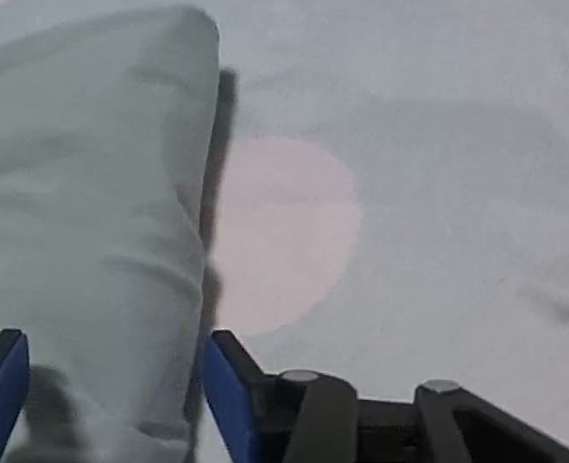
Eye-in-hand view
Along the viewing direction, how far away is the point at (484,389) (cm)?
Depth: 14.2 centimetres.
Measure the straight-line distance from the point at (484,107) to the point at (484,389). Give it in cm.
8.5 centimetres
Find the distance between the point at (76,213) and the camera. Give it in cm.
Maybe 16.4 centimetres.
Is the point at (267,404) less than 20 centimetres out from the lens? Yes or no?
Yes
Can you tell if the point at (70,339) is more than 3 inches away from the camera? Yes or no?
Yes
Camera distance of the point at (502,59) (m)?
Maybe 0.192 metres.
